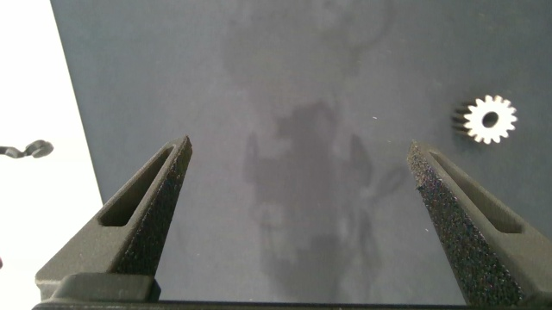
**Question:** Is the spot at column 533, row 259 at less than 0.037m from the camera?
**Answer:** No.

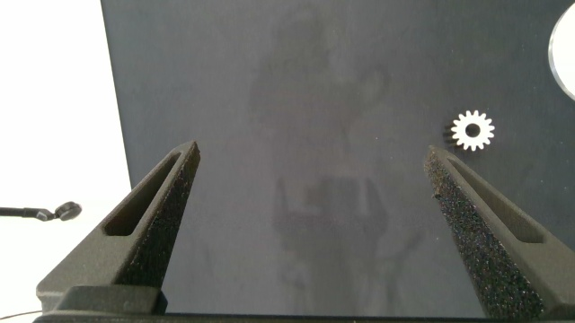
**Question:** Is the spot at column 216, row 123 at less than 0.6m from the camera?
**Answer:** Yes.

